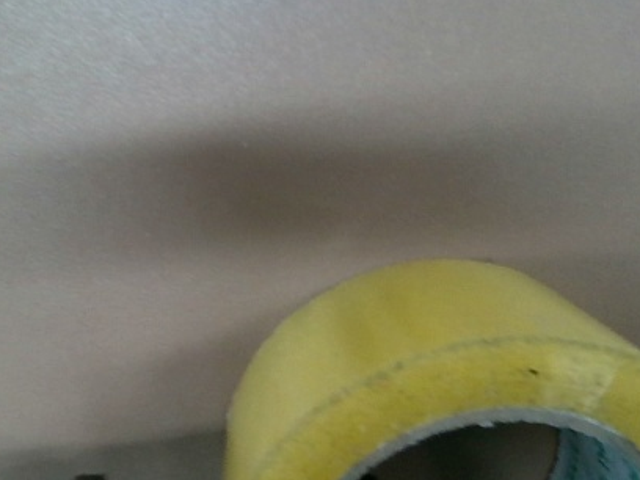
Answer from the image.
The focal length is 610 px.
The z-distance from the camera to the spot at 512,289 is 13.7 centimeters.
The spot at 358,410 sits 10.9 centimeters from the camera.
The camera is separated from the spot at 559,156 by 15.0 centimeters.
Relative to the camera, the spot at 118,115 sits at a depth of 13.5 centimeters.
The camera is separated from the spot at 540,163 by 15.0 centimeters.
The distance between the lens and the spot at 331,167 is 14.4 centimeters.
